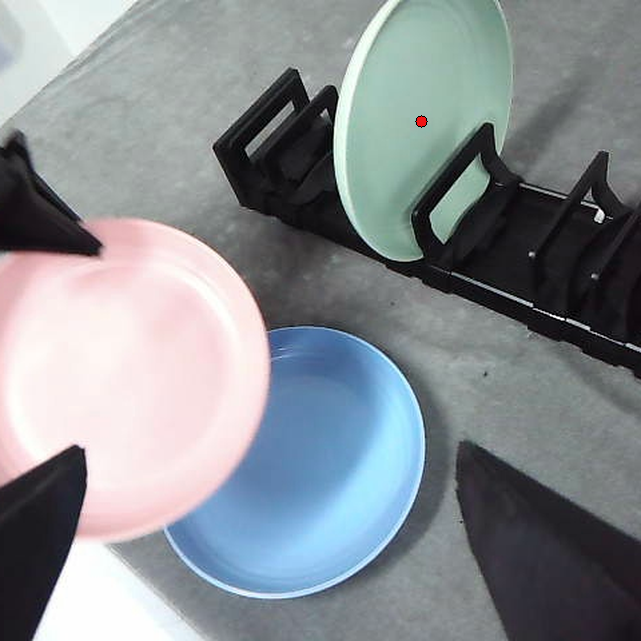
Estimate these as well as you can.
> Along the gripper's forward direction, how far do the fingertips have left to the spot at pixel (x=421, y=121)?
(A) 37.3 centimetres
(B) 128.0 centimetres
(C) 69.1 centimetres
A
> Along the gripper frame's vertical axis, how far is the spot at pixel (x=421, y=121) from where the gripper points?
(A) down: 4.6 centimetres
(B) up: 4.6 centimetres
B
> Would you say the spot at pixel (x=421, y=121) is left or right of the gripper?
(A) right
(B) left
A
